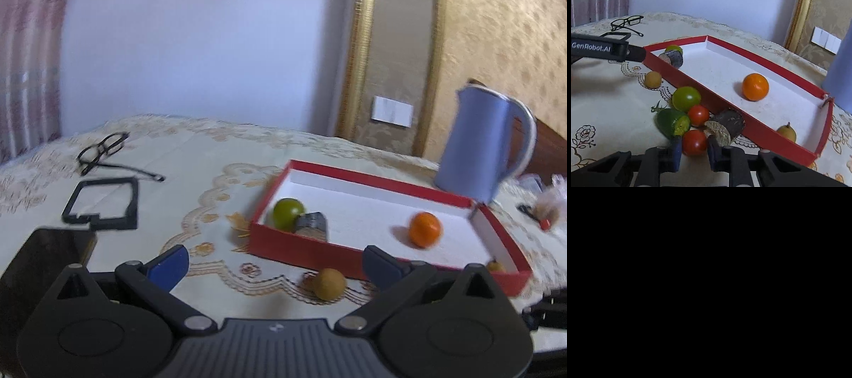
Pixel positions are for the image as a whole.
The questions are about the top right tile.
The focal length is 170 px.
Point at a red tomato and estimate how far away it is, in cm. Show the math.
Pixel: (698, 115)
Edges: (695, 105), (703, 125)
Apparent size = √((703 − 695)² + (125 − 105)²) = 22 px
Physical size ≈ 2.4 cm
Depth = focal length × physical size ÷ apparent size = 170 × 2.4 ÷ 22 = 18.5 cm
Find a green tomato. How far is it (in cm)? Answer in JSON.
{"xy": [686, 98], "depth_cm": 20.0}
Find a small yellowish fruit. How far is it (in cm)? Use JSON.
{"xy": [787, 131], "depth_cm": 17.2}
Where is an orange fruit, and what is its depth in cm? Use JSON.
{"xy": [755, 87], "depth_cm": 24.1}
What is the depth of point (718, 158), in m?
0.095
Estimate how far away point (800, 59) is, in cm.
52.0
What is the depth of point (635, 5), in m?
1.175
